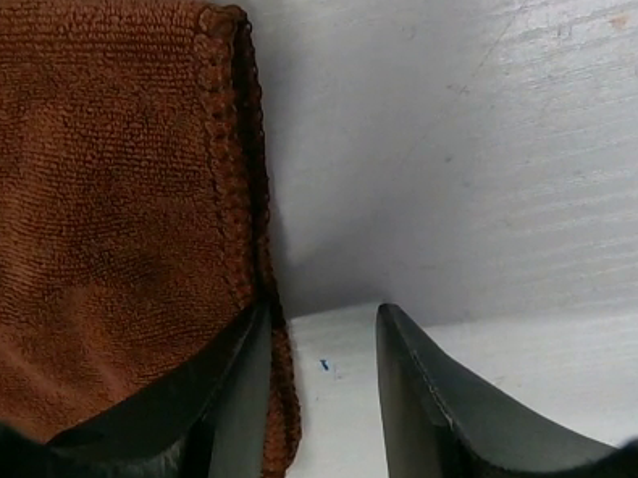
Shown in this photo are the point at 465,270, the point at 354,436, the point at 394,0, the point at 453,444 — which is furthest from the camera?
the point at 354,436

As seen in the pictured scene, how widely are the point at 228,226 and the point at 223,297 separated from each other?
0.066 ft

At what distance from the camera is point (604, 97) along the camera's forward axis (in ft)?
0.38

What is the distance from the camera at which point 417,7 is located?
109 millimetres

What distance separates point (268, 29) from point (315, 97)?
15 millimetres

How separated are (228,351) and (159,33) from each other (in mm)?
57

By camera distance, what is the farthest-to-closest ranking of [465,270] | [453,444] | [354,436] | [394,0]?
[354,436] → [465,270] → [394,0] → [453,444]

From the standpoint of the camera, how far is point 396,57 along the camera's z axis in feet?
0.38

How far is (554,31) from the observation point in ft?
0.36

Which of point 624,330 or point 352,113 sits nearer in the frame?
point 352,113

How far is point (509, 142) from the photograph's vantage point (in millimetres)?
122

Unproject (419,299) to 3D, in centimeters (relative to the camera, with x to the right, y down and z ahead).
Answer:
(2.3, 1.4, 14.6)

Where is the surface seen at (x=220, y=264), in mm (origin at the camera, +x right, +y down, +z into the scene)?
(-21, 5, 139)

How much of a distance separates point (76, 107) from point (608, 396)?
0.14 m

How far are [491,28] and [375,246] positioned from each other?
0.167 ft

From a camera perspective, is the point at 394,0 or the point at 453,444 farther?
the point at 394,0

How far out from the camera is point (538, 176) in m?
0.13

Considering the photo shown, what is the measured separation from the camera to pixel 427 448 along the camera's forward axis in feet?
0.25

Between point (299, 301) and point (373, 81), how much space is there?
0.06m

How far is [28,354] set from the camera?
0.16 metres

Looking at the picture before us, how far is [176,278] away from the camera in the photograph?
142mm

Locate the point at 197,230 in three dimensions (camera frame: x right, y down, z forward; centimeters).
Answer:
(-2.6, -0.2, 13.5)
